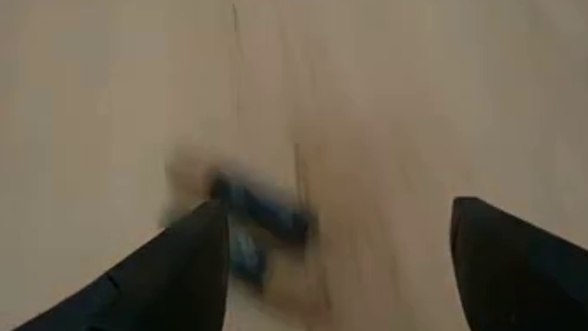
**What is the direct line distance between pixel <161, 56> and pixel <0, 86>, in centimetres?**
5.4 centimetres

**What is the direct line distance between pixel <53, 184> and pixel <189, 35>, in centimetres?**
6.9 centimetres

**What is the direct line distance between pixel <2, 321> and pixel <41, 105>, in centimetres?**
7.0 centimetres

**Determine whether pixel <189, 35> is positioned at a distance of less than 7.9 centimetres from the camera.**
no

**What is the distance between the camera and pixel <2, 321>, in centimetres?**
14.1 centimetres

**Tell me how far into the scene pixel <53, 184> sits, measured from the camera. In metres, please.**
0.162 metres

